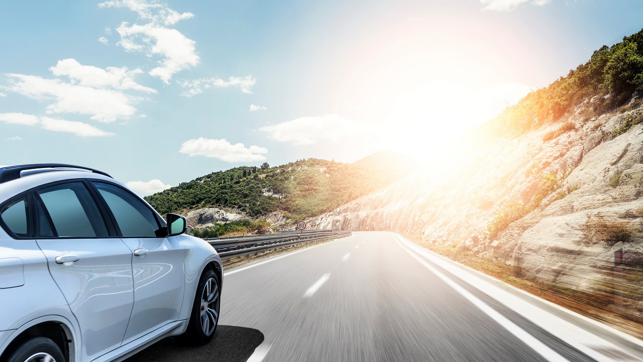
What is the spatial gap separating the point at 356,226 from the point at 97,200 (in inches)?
2970

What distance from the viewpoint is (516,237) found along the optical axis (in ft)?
42.1

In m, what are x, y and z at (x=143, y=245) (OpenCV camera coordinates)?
(-1.54, 0.56, 3.16)

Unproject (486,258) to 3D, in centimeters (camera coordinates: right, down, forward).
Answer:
(600, 283, 1328)

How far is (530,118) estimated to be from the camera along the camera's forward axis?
36844mm

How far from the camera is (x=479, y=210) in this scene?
80.9 feet

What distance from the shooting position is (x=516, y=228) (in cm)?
1366

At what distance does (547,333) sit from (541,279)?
4.65 metres

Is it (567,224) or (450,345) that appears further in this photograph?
(567,224)

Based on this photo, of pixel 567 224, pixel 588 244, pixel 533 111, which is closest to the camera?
pixel 588 244

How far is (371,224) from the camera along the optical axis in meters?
74.1

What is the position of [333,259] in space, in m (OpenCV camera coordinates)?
(0.43, 2.83, 13.16)

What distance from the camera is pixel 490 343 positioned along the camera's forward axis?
400 cm

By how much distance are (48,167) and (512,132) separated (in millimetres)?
45481

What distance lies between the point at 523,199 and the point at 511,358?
63.5 ft

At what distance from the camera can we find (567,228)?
9242mm

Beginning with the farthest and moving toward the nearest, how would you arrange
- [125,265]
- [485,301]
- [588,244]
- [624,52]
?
[624,52] → [588,244] → [485,301] → [125,265]

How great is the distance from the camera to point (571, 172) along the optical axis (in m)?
17.5

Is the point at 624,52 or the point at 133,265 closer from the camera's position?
the point at 133,265

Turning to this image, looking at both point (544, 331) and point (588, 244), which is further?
point (588, 244)

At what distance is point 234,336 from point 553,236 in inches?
337

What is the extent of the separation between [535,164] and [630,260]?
55.7ft

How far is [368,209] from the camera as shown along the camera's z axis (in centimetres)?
7900
